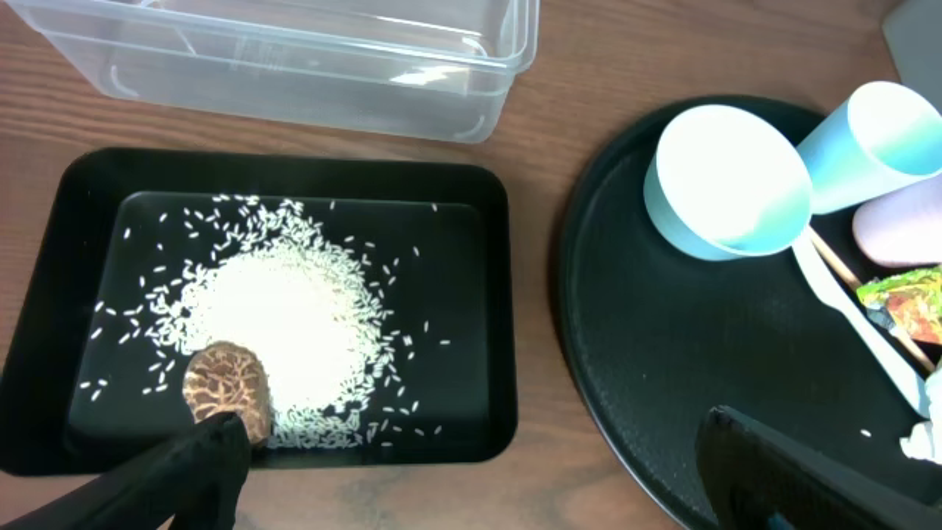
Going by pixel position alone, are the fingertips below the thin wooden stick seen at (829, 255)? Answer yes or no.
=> Yes.
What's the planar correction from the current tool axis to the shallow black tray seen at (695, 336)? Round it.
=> 0.16 m right, 0.12 m down.
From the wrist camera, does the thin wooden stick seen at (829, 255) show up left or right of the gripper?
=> Right.
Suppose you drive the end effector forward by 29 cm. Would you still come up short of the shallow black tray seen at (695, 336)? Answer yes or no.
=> No.
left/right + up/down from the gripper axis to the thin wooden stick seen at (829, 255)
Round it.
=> 0.28 m right, 0.08 m down.
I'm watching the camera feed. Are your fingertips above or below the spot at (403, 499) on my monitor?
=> Above.
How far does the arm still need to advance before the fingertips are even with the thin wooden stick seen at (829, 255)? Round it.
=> 0.27 m.
